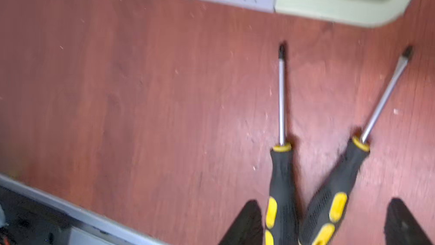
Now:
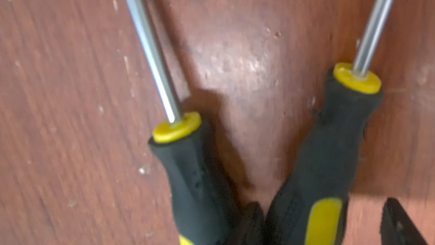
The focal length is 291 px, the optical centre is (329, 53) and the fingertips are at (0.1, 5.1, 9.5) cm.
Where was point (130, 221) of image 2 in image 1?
[238, 194]
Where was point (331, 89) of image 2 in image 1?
[350, 145]
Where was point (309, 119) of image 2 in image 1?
[338, 158]
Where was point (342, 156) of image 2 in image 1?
[350, 175]
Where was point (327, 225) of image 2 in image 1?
[340, 206]
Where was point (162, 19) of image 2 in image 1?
[286, 102]
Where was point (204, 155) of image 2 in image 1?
[289, 162]
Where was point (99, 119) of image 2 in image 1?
[245, 139]
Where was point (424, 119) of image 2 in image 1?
[387, 170]
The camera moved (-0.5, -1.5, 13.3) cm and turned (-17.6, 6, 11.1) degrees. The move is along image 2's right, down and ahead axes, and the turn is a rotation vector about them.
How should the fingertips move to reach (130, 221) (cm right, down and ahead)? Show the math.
Match in image 1: (238, 194)
Lens distortion: small
Without the rotation = (238, 194) rotated by (17.6, -6, -11.1) degrees = (233, 114)
Parallax in y = 114 - 221 = -107 px
Pixels from centre = 114 - 53 = 61 px
Depth = (focal length × move down - pixels from centre × move ahead) / parallax = (291 × (-1.5) - 61 × 13.3) / (-107) = (-436.5 - 811.3) / (-107) = -1247.8 / (-107) = 11.7 cm
Right of the camera ≈ -8.0 cm
Down from the camera ≈ 6.3 cm
Offset = (right, down, depth) - fingertips = (-8.0, 6.3, 11.7) - (0.1, 5.1, 9.5) = (-8.1, 1.2, 2.2) cm
Between the fingers? no
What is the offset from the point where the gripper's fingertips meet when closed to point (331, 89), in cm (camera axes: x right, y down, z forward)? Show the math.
Match in image 1: (350, 145)
Lens distortion: small, but non-square pixels can throw off triangulation
Depth ≈ 8.7 cm
Right of the camera = (x - centre x) × depth / focal length = (331 - 329) × 8.7 / 291 = 0.1 cm
Down from the camera = (y - centre y) × depth / focal length = (89 - 53) × 8.7 / 291 = 1.1 cm
Offset = (right, down, depth) - fingertips = (0.1, 1.1, 8.7) - (0.1, 5.1, 9.5) = (0.0, -4.0, -0.8) cm
Between the fingers? no
